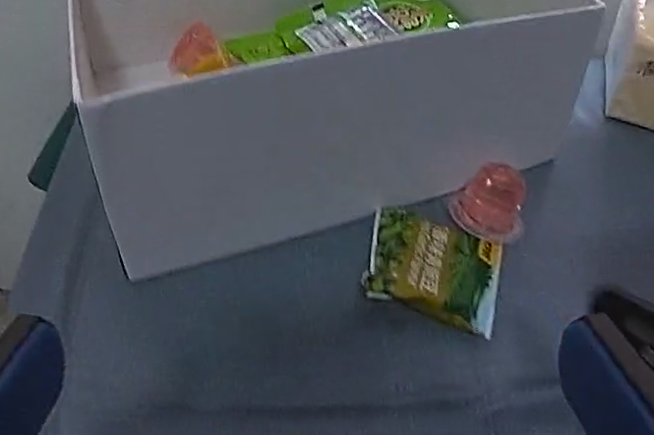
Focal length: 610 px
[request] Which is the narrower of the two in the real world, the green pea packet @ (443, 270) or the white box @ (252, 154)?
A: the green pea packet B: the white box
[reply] A: the green pea packet
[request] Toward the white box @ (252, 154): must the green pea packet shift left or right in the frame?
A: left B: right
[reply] A: left
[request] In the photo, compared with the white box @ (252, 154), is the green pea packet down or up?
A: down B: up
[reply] A: down
